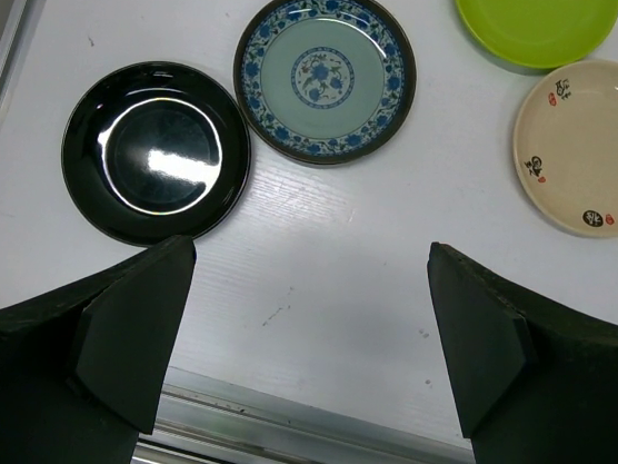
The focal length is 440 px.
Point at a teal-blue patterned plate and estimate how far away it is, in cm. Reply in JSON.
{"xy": [327, 75], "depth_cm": 37.2}
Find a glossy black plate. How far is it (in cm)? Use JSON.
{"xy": [156, 149], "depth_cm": 35.8}
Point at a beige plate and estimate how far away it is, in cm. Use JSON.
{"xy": [596, 135], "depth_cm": 38.3}
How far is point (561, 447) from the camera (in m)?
0.070
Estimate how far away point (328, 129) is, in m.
0.369
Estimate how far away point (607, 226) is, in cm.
37.5
